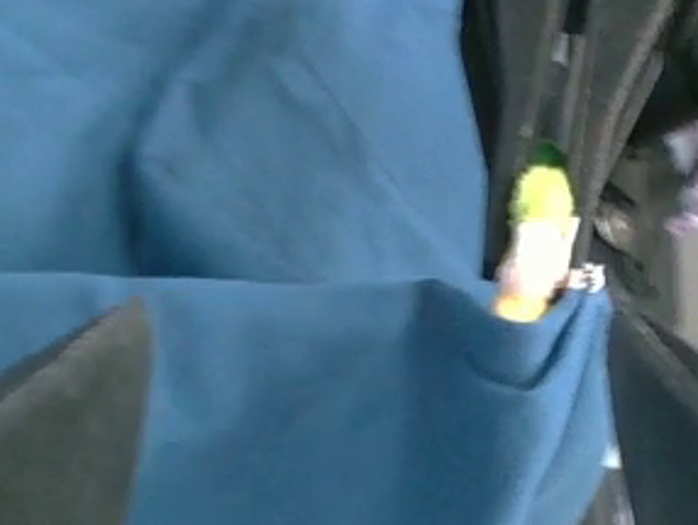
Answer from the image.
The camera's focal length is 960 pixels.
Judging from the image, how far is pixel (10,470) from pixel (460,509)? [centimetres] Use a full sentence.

The actual distance between pixel (10,470) and pixel (460,509) is close to 11.3 centimetres.

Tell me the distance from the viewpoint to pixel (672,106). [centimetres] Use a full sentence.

Pixel (672,106) appears at a camera distance of 51.9 centimetres.

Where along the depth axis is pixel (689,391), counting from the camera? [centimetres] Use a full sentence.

Pixel (689,391) is at a depth of 10.5 centimetres.

